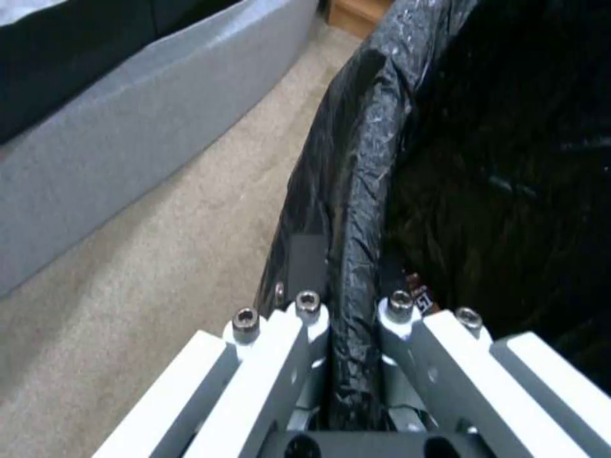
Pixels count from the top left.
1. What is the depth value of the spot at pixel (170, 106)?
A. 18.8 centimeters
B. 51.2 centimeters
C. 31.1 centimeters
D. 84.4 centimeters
B. 51.2 centimeters
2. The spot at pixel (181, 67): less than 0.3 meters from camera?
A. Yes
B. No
B. No
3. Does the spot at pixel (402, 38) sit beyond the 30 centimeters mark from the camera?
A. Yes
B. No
B. No
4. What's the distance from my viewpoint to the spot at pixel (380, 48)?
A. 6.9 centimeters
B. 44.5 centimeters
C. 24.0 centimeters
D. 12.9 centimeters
D. 12.9 centimeters
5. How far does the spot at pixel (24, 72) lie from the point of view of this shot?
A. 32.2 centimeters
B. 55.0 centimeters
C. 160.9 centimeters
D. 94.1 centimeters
A. 32.2 centimeters
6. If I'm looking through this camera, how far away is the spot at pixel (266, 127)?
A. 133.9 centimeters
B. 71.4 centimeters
B. 71.4 centimeters
